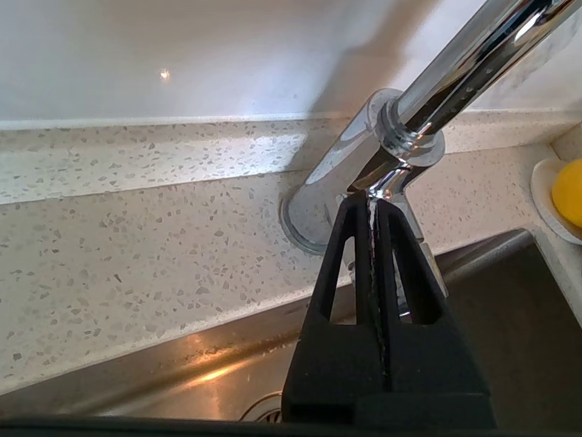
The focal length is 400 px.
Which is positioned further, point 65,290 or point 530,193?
point 530,193

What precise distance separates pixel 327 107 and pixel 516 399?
421 millimetres

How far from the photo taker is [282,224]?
0.876 feet

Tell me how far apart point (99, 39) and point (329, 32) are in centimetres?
10.0

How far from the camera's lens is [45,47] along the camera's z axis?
15.1cm

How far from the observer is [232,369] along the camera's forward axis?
0.419 metres

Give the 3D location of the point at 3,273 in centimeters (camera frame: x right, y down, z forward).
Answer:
(-13.4, 2.6, 19.7)

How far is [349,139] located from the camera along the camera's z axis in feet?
0.747

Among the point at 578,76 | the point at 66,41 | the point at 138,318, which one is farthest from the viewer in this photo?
the point at 578,76

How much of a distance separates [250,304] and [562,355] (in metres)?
0.361

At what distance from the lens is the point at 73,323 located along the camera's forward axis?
0.648 ft

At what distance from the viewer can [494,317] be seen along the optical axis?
0.452 metres

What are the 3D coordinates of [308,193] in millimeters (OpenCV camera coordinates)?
(12, -17, 260)

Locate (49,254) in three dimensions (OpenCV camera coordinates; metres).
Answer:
(-0.120, 0.018, 0.208)

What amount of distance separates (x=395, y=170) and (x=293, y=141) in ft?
0.249

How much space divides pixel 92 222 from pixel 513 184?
1.316ft

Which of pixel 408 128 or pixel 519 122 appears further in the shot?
pixel 519 122

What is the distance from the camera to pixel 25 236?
0.207 m

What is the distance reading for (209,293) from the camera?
22.8 centimetres

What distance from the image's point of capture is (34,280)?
200 millimetres

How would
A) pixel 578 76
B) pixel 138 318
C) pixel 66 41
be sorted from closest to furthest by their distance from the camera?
pixel 66 41 → pixel 138 318 → pixel 578 76

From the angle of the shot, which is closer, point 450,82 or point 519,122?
point 450,82

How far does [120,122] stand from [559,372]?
469mm
